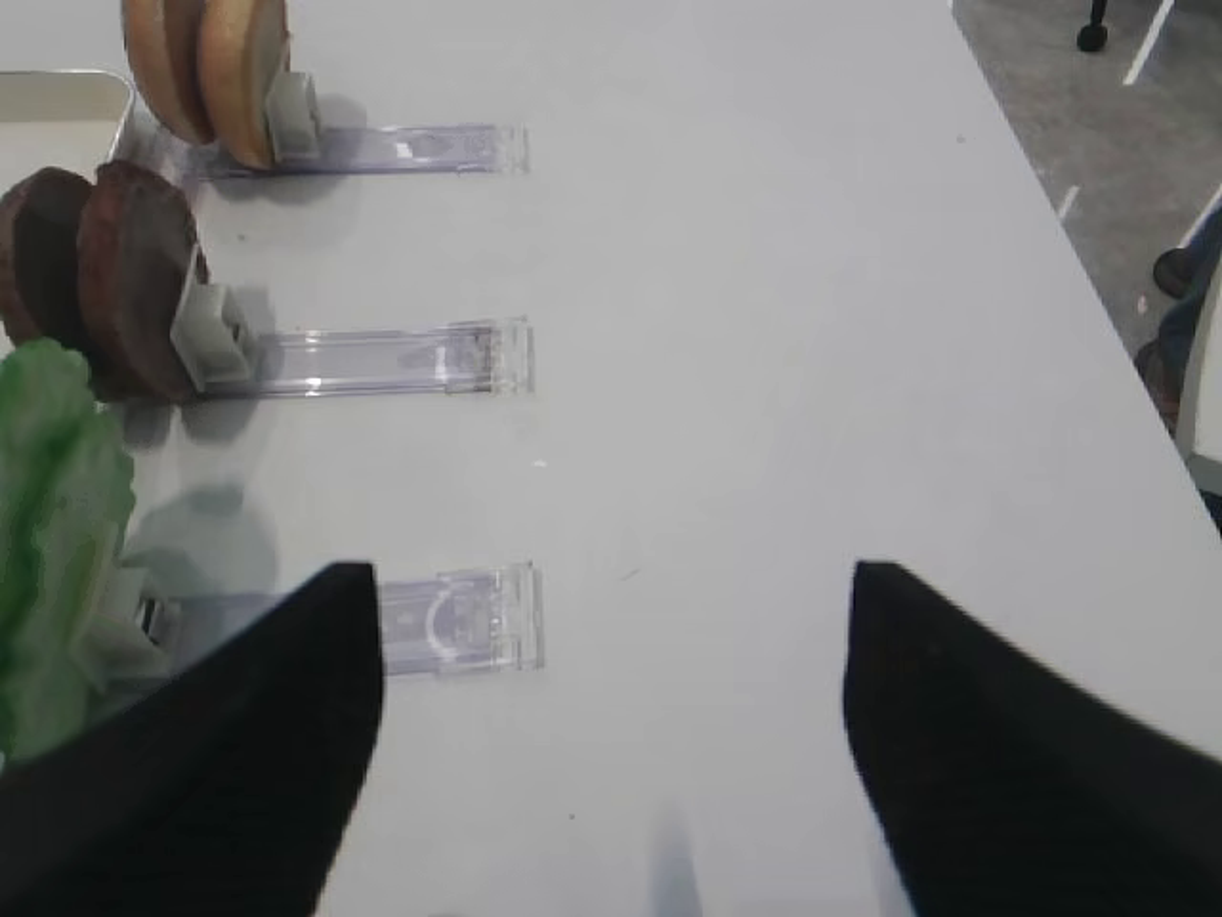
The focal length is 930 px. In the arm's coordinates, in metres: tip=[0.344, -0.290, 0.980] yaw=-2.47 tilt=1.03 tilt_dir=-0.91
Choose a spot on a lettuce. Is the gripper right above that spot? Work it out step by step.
Lettuce: pixel (56, 526)
Going straight down, the gripper lands at: (603, 905)
Error right in the image ≈ -0.137 m
Error up in the image ≈ 0.070 m
Image right, in the arm's axes = (cos(yaw), sin(yaw)) = (cos(-2.47), sin(-2.47)) = (-0.783, -0.622)
Image up, in the arm's axes = (-sin(yaw), cos(yaw)) = (0.622, -0.783)
Move = error right × image right + error up × image up = -0.137 × (-0.783, -0.622) + 0.070 × (0.622, -0.783) = (0.151, 0.030) m
New position = tip + move = (0.344, -0.290) + (0.151, 0.030) = (0.495, -0.260) m
Length of the move = √(0.151² + 0.030²) = 0.154 m
Lined up (within 0.02 m)? 0.154 ≥ 0.02, so no
